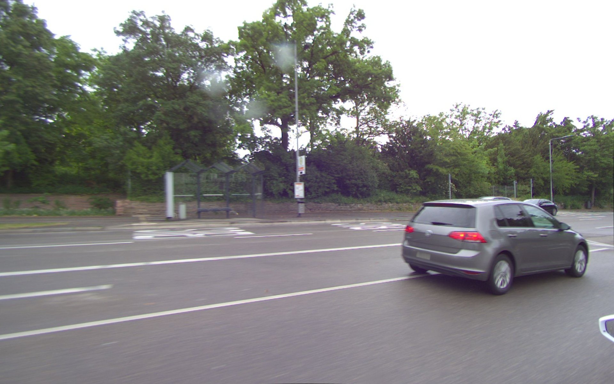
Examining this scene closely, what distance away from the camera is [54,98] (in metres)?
18.1

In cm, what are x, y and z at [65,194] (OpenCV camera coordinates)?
(-1583, -2, 2039)

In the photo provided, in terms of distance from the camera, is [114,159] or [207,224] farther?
[114,159]

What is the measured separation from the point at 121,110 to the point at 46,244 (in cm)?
1353

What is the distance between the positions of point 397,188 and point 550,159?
73.5 feet

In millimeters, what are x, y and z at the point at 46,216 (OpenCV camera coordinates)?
(-13482, 1080, 16125)

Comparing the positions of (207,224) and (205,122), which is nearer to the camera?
(207,224)

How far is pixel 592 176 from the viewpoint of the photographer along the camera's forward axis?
41715 mm

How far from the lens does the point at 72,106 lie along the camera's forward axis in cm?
2202

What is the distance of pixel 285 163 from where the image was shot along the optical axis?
2545cm

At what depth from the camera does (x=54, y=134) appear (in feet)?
66.0

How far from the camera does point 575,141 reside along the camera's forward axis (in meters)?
43.3

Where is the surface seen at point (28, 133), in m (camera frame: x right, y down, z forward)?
(-20.34, -4.26, 22.83)

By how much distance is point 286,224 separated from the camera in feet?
48.7

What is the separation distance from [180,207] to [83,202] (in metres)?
9.67

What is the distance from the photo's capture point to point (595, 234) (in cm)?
1279

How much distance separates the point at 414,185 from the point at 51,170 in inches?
1122

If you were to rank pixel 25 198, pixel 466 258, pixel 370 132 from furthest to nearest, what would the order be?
pixel 370 132 → pixel 25 198 → pixel 466 258

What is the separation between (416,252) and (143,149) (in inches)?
750

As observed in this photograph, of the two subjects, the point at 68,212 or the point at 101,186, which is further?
the point at 101,186

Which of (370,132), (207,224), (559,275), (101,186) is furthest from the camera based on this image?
(370,132)

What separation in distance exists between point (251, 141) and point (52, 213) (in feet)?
43.7

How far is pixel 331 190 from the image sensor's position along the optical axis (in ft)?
92.8
